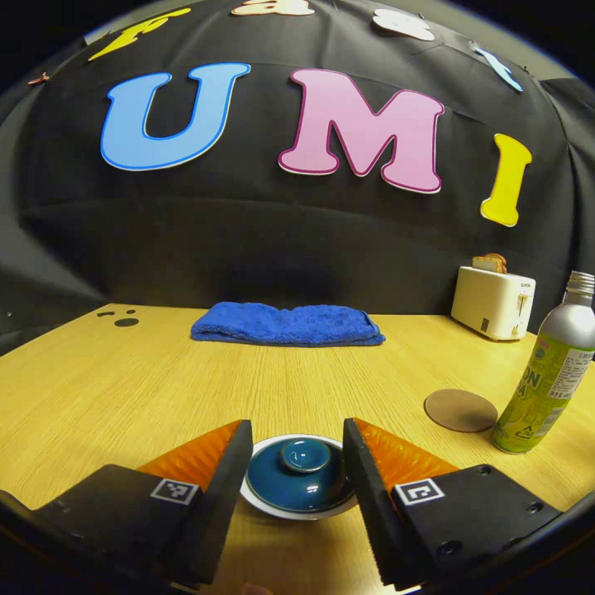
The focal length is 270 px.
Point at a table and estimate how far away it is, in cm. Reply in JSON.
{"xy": [118, 387], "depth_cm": 24.8}
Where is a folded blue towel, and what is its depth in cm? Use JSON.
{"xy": [287, 324], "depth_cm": 50.1}
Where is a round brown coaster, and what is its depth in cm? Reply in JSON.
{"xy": [460, 410], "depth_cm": 23.7}
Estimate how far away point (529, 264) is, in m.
0.601
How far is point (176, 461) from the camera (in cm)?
8.2
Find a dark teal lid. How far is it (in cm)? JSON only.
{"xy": [299, 476], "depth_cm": 10.5}
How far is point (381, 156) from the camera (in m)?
0.491
